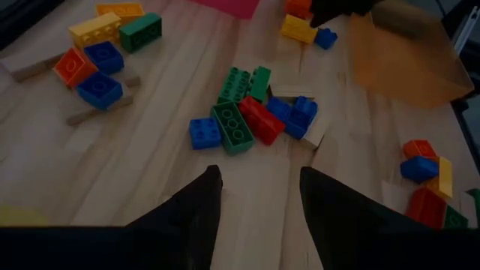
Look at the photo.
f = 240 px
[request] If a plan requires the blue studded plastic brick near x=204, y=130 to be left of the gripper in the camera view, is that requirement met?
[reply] Yes
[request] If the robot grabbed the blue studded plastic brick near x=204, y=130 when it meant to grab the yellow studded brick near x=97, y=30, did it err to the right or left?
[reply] Right
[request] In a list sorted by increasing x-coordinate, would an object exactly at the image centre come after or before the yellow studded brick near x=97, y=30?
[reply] After
